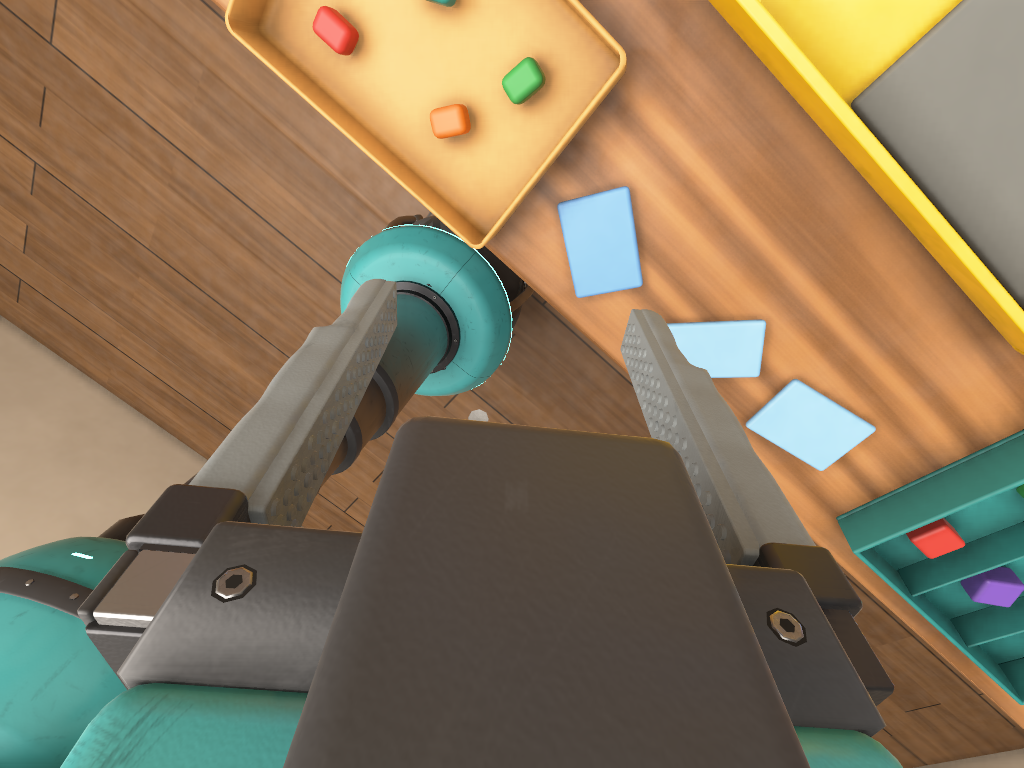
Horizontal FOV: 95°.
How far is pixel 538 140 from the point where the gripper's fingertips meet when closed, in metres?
0.287

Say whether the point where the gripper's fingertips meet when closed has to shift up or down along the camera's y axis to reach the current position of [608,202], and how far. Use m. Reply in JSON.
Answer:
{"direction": "up", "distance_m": 0.131}

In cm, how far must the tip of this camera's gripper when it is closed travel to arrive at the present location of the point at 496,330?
73.5

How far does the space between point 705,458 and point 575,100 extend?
36.2 cm

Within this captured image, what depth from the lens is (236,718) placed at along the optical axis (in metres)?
0.044

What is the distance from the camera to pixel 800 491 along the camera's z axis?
0.509 meters

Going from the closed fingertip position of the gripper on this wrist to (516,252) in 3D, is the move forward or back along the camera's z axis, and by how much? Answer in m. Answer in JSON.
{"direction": "forward", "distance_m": 0.281}

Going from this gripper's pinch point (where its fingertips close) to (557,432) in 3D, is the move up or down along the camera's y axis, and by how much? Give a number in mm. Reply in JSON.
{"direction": "down", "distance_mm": 29}

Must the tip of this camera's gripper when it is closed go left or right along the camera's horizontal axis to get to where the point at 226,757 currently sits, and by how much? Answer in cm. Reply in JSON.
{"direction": "left", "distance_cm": 2.5}

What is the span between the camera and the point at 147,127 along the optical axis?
49.29 inches

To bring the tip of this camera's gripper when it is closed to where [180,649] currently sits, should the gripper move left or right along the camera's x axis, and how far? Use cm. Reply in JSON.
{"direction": "left", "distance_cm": 3.5}

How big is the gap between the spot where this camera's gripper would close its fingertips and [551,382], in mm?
1205

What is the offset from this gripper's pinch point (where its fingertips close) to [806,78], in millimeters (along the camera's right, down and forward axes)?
(179, -162, 119)

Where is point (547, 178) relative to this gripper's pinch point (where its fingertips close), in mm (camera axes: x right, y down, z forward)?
(31, -155, 243)

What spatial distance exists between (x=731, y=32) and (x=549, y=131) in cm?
14.2

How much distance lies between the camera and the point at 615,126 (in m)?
0.380

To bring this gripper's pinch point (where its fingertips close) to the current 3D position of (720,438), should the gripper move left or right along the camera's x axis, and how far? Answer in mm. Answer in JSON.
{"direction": "right", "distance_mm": 47}

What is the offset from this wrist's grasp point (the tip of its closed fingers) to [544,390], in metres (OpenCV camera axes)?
(0.095, 0.043, 1.218)

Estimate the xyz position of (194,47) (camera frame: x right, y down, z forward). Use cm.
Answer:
(-75.9, -80.4, 112.7)

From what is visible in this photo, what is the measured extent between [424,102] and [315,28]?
9.4 centimetres
